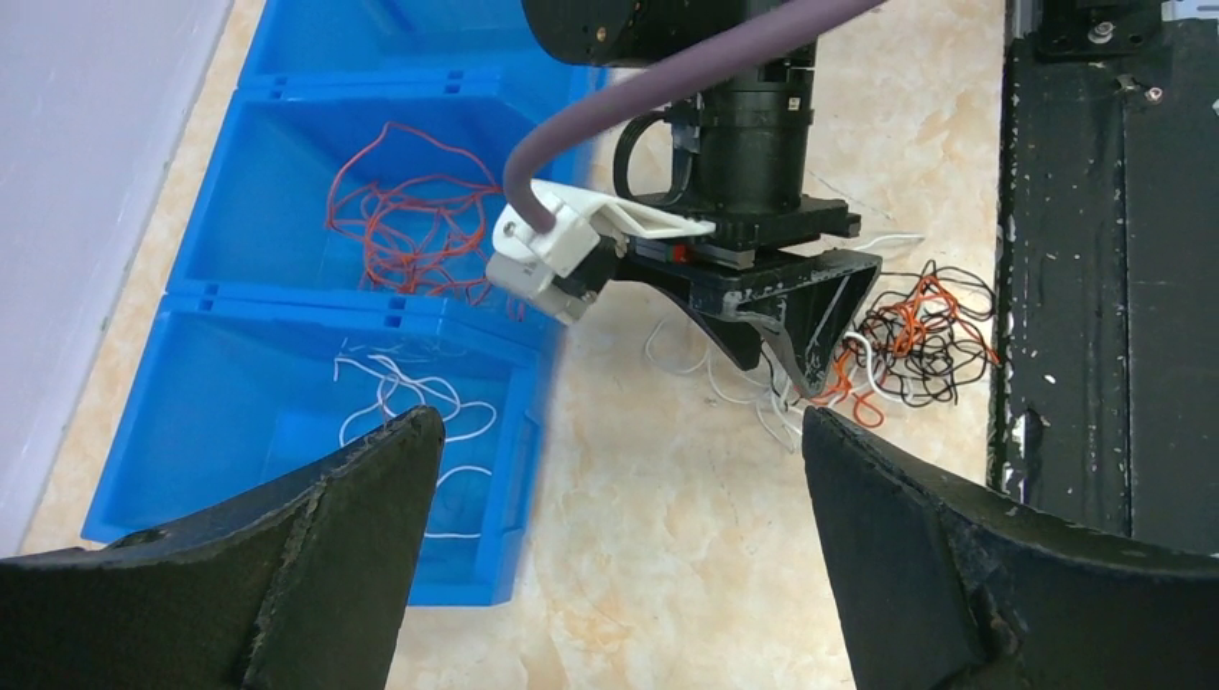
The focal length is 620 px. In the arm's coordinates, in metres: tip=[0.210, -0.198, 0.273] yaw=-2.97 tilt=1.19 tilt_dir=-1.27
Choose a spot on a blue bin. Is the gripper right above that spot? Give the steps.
Blue bin: pixel (239, 403)
Where the gripper would land: (743, 494)
Offset right in the picture ≈ -0.342 m
Offset up in the picture ≈ 0.063 m
Picture right, in the arm's axes = (cos(yaw), sin(yaw)) = (cos(-2.97), sin(-2.97)) = (-0.985, -0.171)
Picture up, in the arm's axes = (-sin(yaw), cos(yaw)) = (0.171, -0.985)
Move = offset right · picture right + offset up · picture up = -0.342 · (-0.985, -0.171) + 0.063 · (0.171, -0.985) = (0.348, -0.004) m
Target = tip + move = (0.210, -0.198) + (0.348, -0.004) = (0.558, -0.202) m
Distance to move = √(0.348² + (-0.004)²) = 0.348 m
Lined up (within 0.02 m)? 0.348 ≥ 0.02, so no
